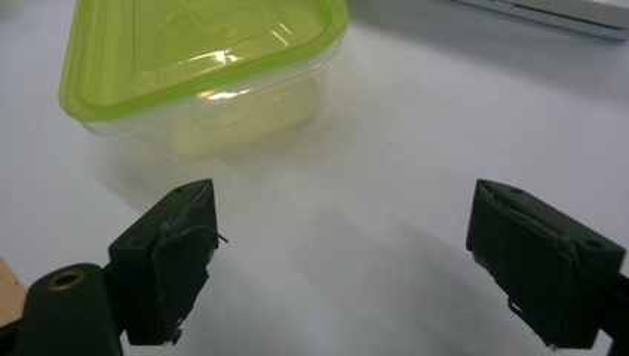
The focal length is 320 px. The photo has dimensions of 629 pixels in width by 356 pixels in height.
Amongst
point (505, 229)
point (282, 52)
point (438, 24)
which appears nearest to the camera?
point (505, 229)

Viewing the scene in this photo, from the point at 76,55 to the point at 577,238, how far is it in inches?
6.79

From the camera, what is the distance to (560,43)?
0.522 feet

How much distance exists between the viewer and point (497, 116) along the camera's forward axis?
0.475 ft

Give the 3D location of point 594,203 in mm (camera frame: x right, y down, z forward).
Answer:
(105, 10, 120)

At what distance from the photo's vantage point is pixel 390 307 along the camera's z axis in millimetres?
114

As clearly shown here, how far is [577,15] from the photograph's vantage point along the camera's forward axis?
154 mm

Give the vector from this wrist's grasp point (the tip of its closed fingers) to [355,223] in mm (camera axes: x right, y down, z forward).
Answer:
(8, 12, 18)

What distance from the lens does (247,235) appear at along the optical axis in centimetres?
13.5

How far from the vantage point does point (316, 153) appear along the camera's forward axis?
0.491 feet

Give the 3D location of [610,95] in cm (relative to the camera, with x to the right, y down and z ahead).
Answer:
(13.1, -3.6, 14.1)

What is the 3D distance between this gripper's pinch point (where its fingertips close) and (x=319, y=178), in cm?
3.2

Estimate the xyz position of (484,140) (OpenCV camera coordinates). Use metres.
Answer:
(0.074, -0.016, 0.140)

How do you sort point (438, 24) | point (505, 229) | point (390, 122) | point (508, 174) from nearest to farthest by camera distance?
point (505, 229) → point (508, 174) → point (390, 122) → point (438, 24)

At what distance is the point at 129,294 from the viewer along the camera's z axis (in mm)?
62

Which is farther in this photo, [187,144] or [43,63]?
[43,63]

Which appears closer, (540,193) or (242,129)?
(540,193)

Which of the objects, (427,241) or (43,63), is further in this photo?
(43,63)

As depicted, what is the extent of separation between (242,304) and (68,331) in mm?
79

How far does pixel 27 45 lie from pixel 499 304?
12.68 inches

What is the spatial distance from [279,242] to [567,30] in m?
0.177

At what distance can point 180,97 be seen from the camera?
10.7cm

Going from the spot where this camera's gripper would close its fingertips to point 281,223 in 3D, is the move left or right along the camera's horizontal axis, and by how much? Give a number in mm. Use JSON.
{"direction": "left", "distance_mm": 23}

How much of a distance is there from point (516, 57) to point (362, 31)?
3.18 inches

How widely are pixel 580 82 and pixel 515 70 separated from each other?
0.090 feet

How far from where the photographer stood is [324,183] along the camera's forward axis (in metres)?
0.142

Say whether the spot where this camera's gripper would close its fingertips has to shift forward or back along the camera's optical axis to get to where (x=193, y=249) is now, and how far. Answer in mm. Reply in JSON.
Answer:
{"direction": "back", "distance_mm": 35}
